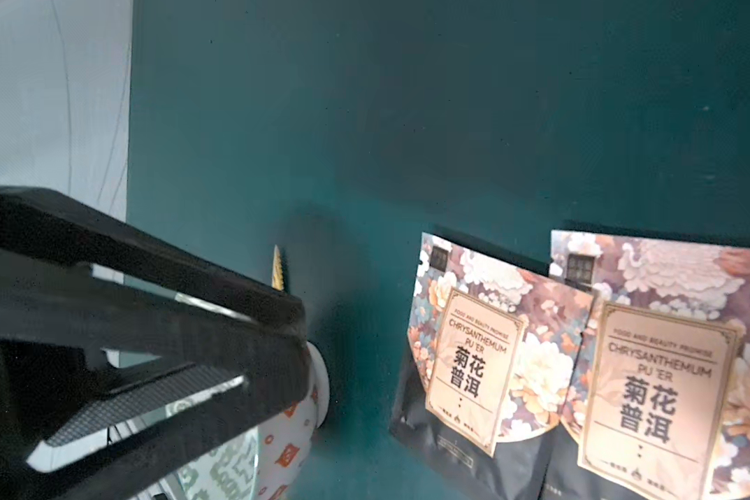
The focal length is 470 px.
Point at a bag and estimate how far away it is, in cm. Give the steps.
Pixel: (496, 320)
Edges: (449, 480), (509, 264)
Apparent span = sqrt((509 - 449)**2 + (480 - 264)**2) = 224 px
Physical span ~ 8.8 cm
Depth = focal length * physical span / apparent span = 470 * 8.8 / 224 = 18.5 cm
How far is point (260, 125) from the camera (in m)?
0.309
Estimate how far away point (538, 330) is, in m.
0.169
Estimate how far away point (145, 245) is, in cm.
12.7
